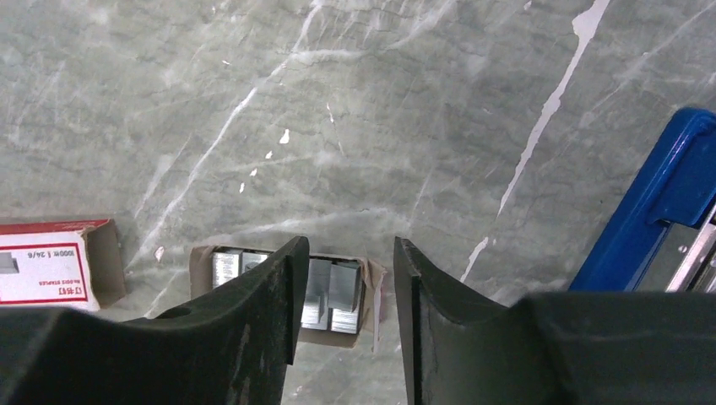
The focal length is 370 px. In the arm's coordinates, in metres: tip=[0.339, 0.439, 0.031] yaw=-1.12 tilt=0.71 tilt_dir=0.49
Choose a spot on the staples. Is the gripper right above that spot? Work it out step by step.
Staples: at (336, 291)
Going straight down, the gripper lands at: (354, 234)
Error right in the image ≈ -0.007 m
Error up in the image ≈ -0.024 m
Image right, in the arm's axes = (cos(yaw), sin(yaw)) = (cos(-1.12), sin(-1.12)) = (0.436, -0.900)
Image up, in the arm's axes = (-sin(yaw), cos(yaw)) = (0.900, 0.436)
Move = error right × image right + error up × image up = -0.007 × (0.436, -0.900) + (-0.024) × (0.900, 0.436) = (-0.025, -0.004) m
Goal = tip + move = (0.339, 0.439) + (-0.025, -0.004) = (0.314, 0.435) m
Length of the move = √((-0.025)² + (-0.004)²) = 0.025 m
Lined up (within 0.02 m)? 0.025 ≥ 0.02, so no
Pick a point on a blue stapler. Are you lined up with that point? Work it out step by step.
Blue stapler: at (671, 198)
Going straight down, the gripper lands at: (354, 234)
Error right in the image ≈ 0.131 m
Error up in the image ≈ 0.019 m
Image right, in the arm's axes = (cos(yaw), sin(yaw)) = (cos(-1.12), sin(-1.12)) = (0.436, -0.900)
Image up, in the arm's axes = (-sin(yaw), cos(yaw)) = (0.900, 0.436)
Move = error right × image right + error up × image up = 0.131 × (0.436, -0.900) + 0.019 × (0.900, 0.436) = (0.074, -0.110) m
Goal = tip + move = (0.339, 0.439) + (0.074, -0.110) = (0.413, 0.329) m
Length of the move = √(0.074² + (-0.110)²) = 0.133 m
Lined up (within 0.02 m)? 0.133 ≥ 0.02, so no
